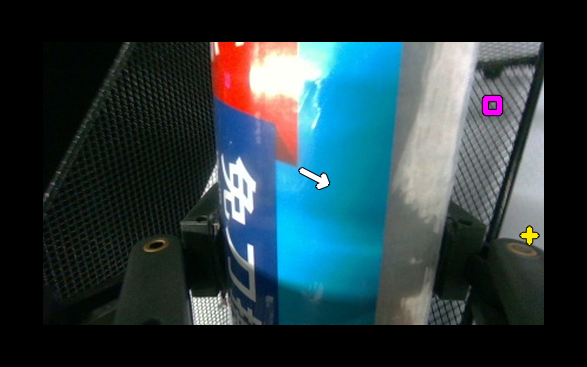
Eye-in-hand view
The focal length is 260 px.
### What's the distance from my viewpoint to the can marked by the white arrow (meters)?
0.047

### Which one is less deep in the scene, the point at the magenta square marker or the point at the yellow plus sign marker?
point at the yellow plus sign marker

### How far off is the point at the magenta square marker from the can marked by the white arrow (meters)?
0.180

